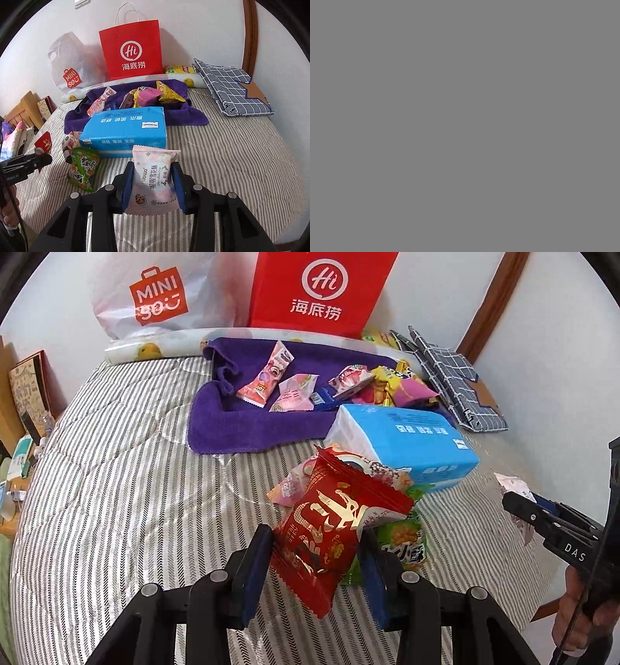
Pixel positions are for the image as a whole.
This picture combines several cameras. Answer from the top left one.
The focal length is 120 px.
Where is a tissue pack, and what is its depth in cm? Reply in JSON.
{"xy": [126, 132], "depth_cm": 18.5}
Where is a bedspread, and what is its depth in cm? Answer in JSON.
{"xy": [232, 155], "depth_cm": 20.0}
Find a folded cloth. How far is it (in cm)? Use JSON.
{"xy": [232, 91], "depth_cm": 32.0}
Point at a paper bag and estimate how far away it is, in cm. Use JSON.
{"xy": [132, 52], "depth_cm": 36.9}
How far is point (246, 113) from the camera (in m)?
0.263
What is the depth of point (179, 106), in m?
0.278
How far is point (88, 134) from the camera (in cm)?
18.9
